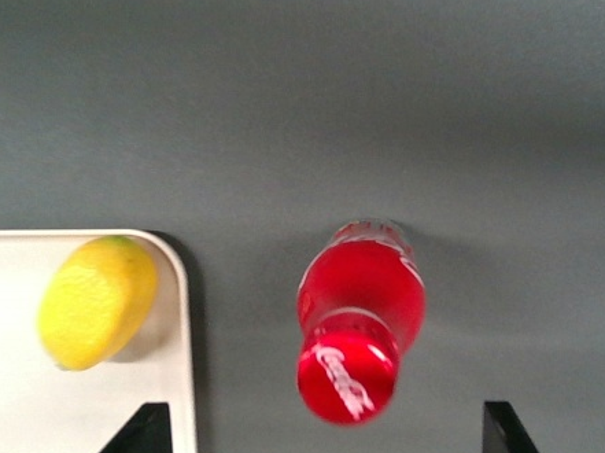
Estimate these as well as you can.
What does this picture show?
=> A red bottle with white markings stands on a dark grey surface, with a yellow fruit in a pale tray to its left and two dark gripper tips at the bottom edge.
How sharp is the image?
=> Slightly soft and grainy
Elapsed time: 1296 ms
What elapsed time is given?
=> 1296 ms
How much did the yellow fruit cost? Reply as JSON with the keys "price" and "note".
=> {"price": null, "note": "The price can't be told from the photo."}
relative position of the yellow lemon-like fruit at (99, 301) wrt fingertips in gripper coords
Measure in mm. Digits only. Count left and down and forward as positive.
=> +120, -3, +112
